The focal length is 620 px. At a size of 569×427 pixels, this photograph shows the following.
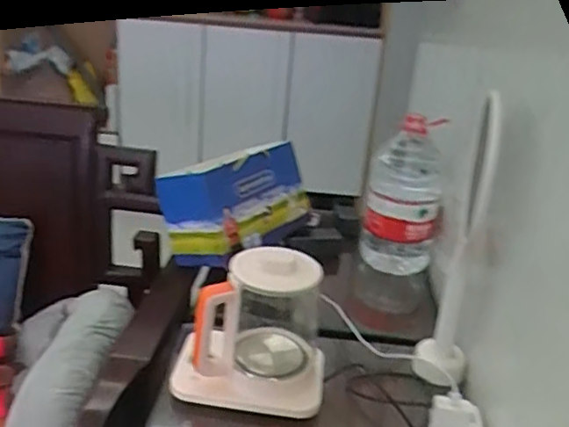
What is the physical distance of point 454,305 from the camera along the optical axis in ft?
3.481

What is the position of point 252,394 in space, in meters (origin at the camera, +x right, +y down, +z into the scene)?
(-0.049, 0.275, 0.936)

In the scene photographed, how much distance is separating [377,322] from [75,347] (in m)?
0.681

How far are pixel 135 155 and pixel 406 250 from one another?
0.634m

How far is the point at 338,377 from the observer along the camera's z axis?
1.008 meters

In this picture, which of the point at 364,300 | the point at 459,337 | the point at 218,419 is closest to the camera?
the point at 218,419

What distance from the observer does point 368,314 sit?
1.411 m

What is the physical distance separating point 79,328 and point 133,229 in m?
0.318

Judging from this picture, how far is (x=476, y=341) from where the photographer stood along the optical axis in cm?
106.6

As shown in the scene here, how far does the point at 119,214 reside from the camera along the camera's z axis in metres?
1.372

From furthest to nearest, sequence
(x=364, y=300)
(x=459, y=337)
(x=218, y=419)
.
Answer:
(x=364, y=300), (x=459, y=337), (x=218, y=419)

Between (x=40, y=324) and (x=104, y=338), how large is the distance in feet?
1.086

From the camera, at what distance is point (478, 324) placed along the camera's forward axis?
1.061 meters

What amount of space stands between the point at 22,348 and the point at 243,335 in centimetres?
58.0

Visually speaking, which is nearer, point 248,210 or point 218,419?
point 218,419

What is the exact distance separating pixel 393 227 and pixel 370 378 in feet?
1.367

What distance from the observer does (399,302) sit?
140.3cm

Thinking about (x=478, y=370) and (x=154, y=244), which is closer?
(x=478, y=370)

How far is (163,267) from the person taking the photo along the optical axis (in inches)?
54.33

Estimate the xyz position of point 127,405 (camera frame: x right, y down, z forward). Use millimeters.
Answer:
(-251, 308, 978)

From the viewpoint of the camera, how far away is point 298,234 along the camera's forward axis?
1405 mm

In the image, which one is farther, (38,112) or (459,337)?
(38,112)

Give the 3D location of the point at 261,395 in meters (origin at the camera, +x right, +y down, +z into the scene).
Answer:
(-0.035, 0.277, 0.934)
